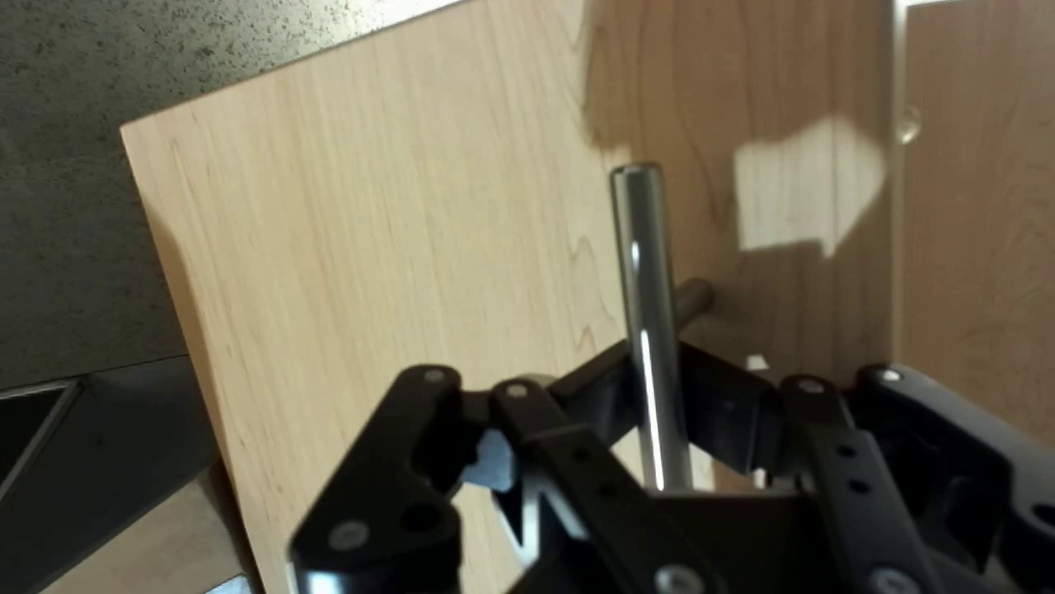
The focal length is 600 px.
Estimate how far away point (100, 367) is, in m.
0.69
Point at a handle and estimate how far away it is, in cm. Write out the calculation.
Position in the image: (645, 272)
Edge pixels: (627, 330), (677, 325)
Size in pixels = sqrt((677 - 627)^2 + (330 - 325)^2) = 50 px
True size ≈ 1.1 cm
Depth = focal length * true size / size in pixels = 600 * 1.1 / 50 = 13.2 cm
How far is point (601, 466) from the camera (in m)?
0.09
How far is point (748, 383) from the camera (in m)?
0.13
